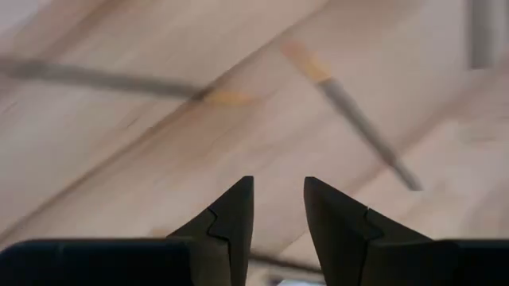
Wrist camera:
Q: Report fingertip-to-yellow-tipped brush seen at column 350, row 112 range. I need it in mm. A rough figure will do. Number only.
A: 120
